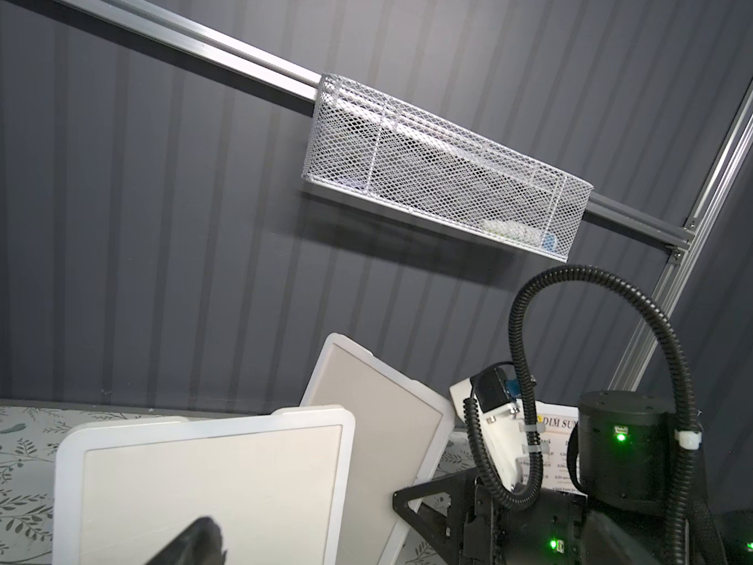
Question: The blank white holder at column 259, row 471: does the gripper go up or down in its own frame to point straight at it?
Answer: down

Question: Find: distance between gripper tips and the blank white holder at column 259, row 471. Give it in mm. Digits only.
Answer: 166

